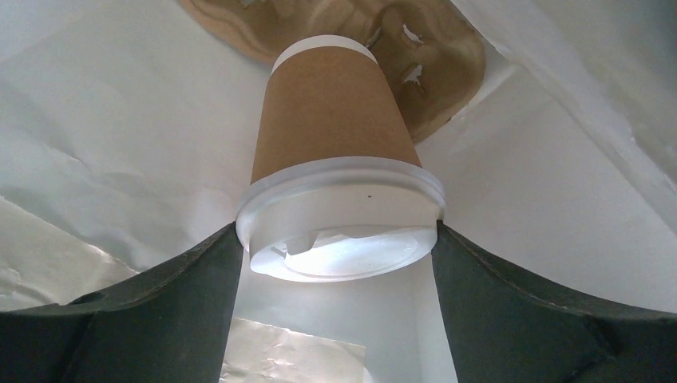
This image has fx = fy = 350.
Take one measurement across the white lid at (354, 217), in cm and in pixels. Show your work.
Real size ≈ 7.9 cm
Opposite edges: (237, 229), (443, 209)
Size in the image = √((443 − 237)² + (229 − 209)²) = 207 px
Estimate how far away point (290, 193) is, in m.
0.116
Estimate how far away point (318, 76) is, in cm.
15.1
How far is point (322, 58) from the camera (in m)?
0.160
